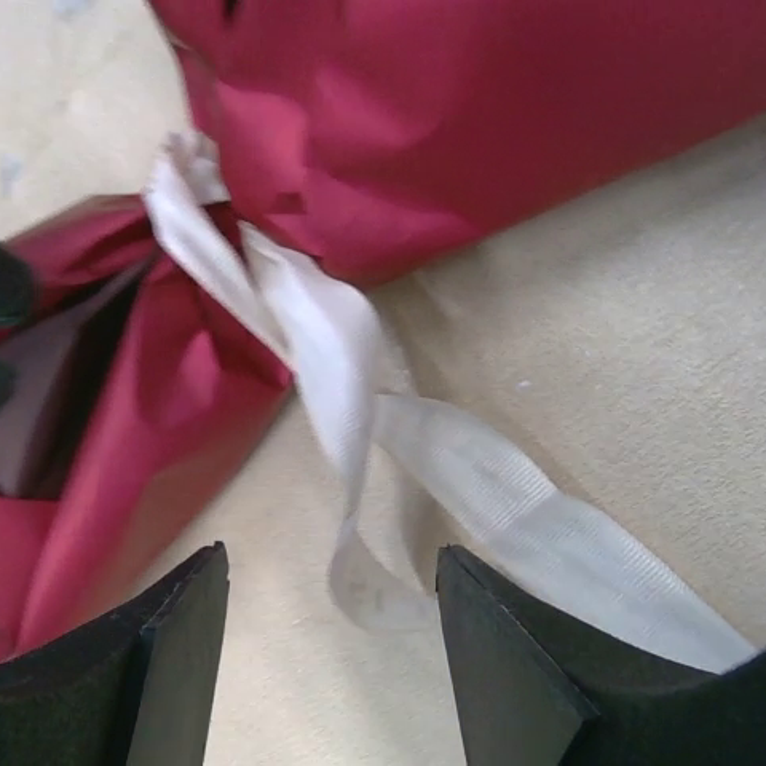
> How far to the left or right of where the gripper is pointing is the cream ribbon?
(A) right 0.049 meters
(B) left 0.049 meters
A
